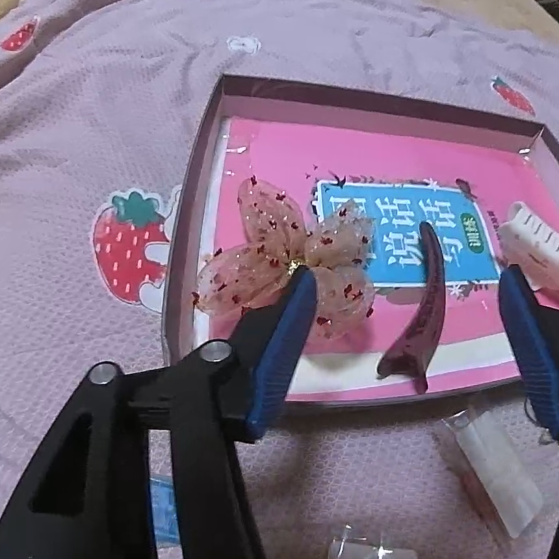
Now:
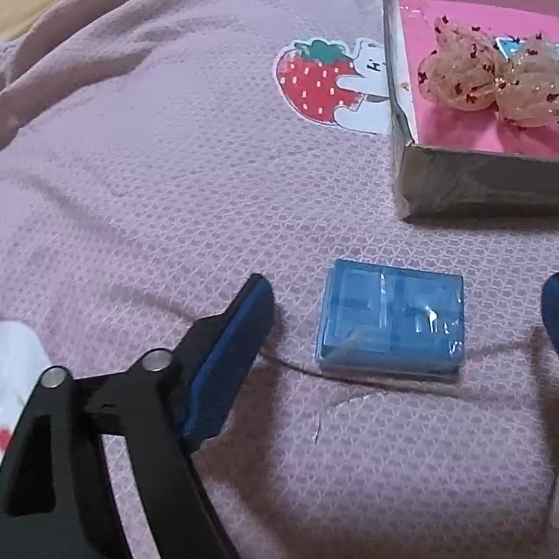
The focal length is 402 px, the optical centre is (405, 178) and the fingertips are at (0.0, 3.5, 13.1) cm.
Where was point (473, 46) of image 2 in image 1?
[266, 230]
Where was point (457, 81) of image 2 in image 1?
[234, 292]
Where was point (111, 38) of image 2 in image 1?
out of view
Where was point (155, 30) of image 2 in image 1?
[0, 157]
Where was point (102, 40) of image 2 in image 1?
out of view
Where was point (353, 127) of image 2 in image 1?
[155, 308]
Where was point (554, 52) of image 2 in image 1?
[364, 221]
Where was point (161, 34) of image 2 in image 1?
[5, 163]
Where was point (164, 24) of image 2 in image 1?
[7, 151]
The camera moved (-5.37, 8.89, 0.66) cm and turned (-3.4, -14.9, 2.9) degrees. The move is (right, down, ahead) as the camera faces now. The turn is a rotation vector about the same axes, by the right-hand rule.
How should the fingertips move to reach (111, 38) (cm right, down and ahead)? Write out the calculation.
Same point in image 1: out of view, so can't triangulate
Depth by eye ~ 21.0 cm
Right of the camera ~ -20.3 cm
Down from the camera ~ -9.7 cm
Offset = (right, down, depth) - fingertips = (-20.3, -9.7, 21.0) - (0.0, 3.5, 13.1) = (-20.3, -13.2, 7.9) cm
Is that point where the fingertips would close? no
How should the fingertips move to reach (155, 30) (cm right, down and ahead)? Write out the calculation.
Same point in image 1: (0, 157)
Lens distortion: too large to triangulate
Depth by eye ~ 22.6 cm
Right of the camera ~ -17.4 cm
Down from the camera ~ -10.3 cm
Offset = (right, down, depth) - fingertips = (-17.4, -10.3, 22.6) - (0.0, 3.5, 13.1) = (-17.4, -13.8, 9.5) cm
Is that point where the fingertips would close? no
